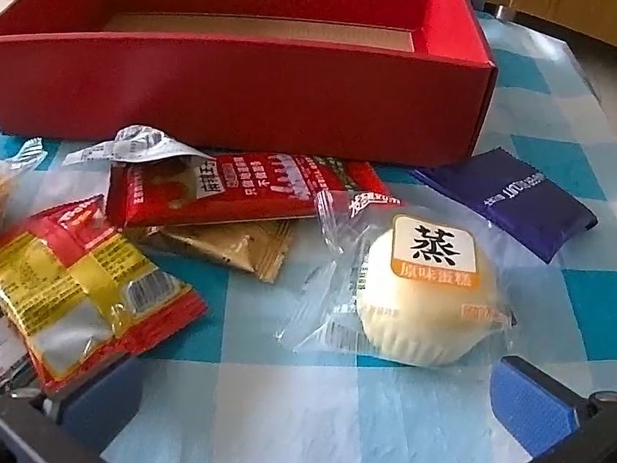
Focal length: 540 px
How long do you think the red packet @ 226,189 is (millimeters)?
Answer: 140 millimeters
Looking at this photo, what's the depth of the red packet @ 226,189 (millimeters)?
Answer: 259 millimeters
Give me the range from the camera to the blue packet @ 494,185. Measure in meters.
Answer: 0.264 meters
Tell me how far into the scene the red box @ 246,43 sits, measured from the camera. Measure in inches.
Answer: 9.8 inches
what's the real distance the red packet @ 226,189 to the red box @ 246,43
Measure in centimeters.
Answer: 7.1 centimeters
